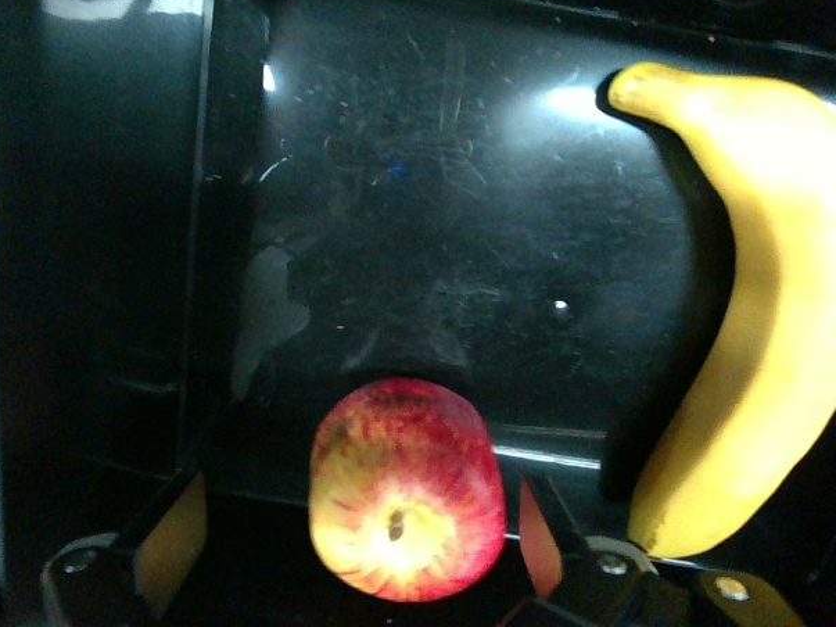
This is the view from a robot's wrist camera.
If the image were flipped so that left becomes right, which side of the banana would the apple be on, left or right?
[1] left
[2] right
2
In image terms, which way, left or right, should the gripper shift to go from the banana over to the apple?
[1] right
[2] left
2
